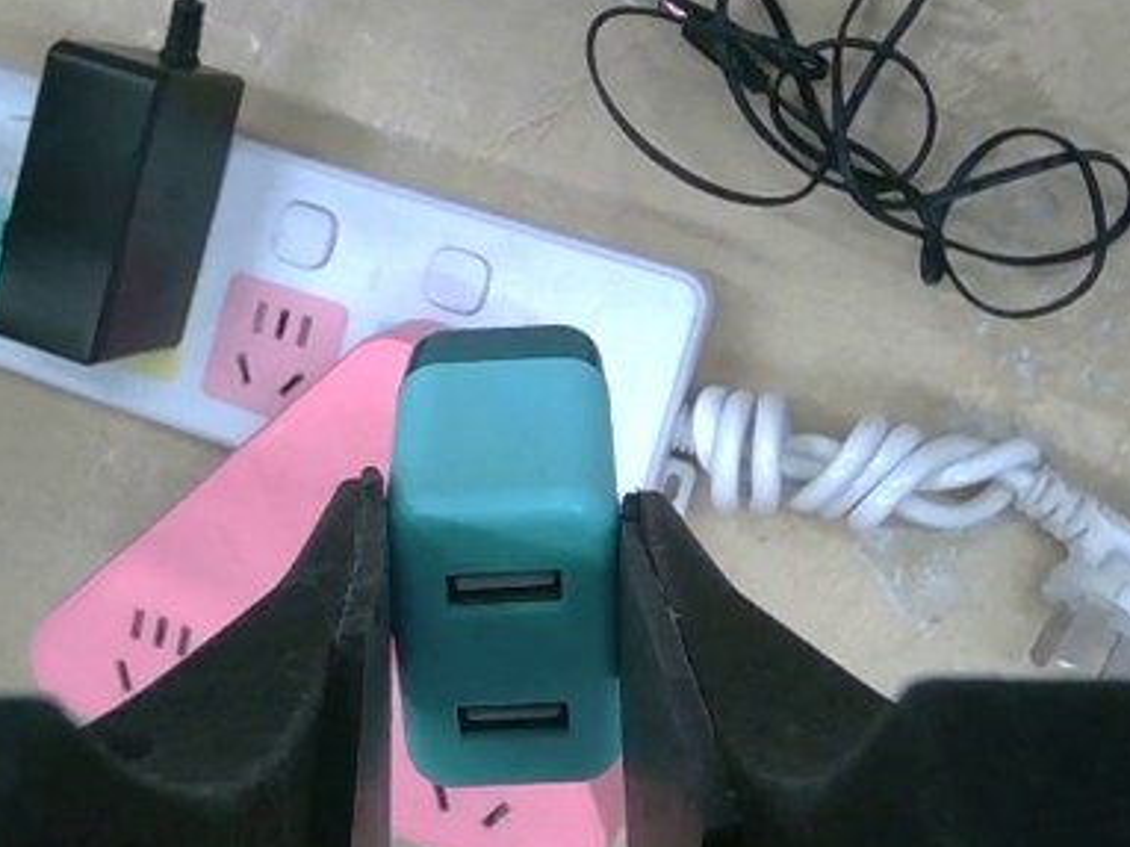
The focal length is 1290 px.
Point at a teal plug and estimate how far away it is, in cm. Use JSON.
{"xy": [505, 414], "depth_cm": 15.1}
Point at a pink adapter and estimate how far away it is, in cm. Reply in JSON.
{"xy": [532, 833], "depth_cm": 29.4}
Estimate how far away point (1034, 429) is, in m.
0.325
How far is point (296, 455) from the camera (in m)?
0.301
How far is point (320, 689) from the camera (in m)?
0.082
